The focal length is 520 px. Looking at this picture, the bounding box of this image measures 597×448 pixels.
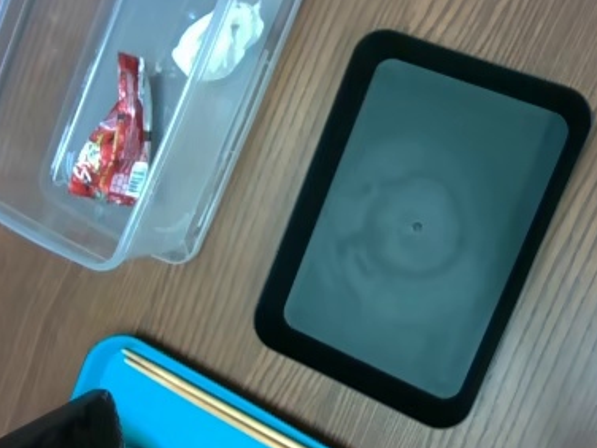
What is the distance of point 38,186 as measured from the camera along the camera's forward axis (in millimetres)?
529

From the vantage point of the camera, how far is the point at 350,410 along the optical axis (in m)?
0.442

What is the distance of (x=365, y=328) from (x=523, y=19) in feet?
0.928

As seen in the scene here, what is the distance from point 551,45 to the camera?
38.5 cm

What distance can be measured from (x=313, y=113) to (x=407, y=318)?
0.195m

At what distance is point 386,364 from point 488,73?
0.254 m

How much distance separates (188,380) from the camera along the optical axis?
48.9 cm

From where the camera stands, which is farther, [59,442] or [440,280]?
[440,280]

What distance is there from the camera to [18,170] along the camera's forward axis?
496mm

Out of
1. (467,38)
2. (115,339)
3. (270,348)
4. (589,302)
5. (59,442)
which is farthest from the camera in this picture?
(115,339)

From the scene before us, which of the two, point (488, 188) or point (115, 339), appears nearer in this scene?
point (488, 188)

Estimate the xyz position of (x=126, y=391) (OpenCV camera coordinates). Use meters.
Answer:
(-0.164, 0.163, 0.518)

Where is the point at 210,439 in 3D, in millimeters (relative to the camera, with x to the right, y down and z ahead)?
(-80, 200, 486)

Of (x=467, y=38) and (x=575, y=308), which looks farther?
(x=467, y=38)

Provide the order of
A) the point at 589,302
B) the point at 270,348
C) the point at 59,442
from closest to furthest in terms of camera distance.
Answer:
the point at 59,442 → the point at 589,302 → the point at 270,348

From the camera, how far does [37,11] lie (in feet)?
1.472

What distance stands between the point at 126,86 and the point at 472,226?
1.067 ft

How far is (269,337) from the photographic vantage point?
0.467 meters

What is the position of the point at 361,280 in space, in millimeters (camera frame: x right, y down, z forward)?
(55, 48, 437)

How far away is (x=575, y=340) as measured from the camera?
378 millimetres

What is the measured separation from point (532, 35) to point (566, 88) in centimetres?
5.0

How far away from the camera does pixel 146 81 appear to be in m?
0.492

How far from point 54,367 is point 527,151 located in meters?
0.500
